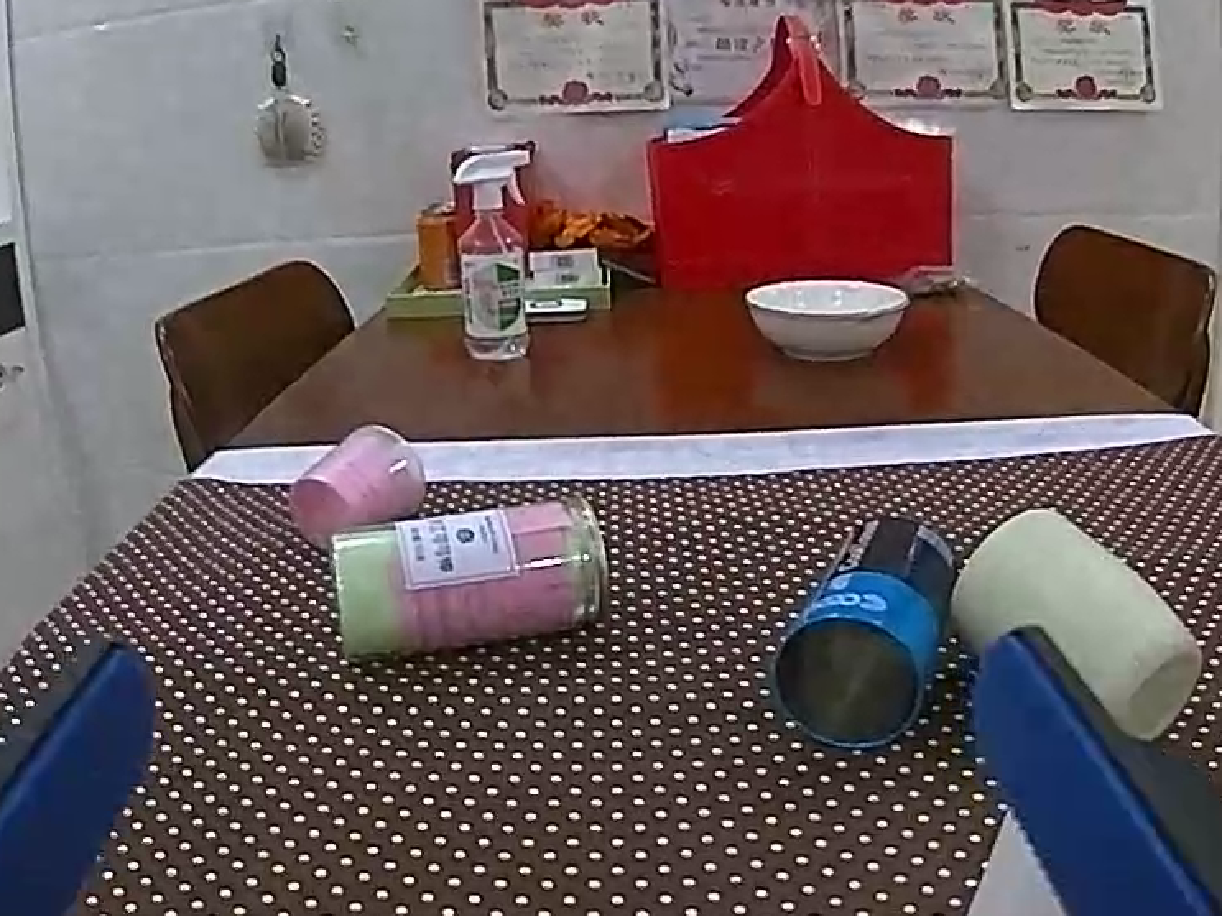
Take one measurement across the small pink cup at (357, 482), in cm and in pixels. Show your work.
Actual span ≈ 8.9 cm
Edges: (290, 507), (420, 459)
Apparent span = √((420 − 290)² + (507 − 459)²) = 139 px
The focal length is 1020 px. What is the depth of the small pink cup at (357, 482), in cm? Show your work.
Distance from the camera = focal length × actual span ÷ apparent span = 1020 × 8.9 ÷ 139 = 65.3 cm
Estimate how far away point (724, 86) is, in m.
1.48
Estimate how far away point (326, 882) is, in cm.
33.9
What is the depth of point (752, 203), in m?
1.33
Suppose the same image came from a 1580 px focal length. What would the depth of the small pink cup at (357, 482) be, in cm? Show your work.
Distance from the camera = focal length × actual span ÷ apparent span = 1580 × 8.9 ÷ 139 = 101.2 cm
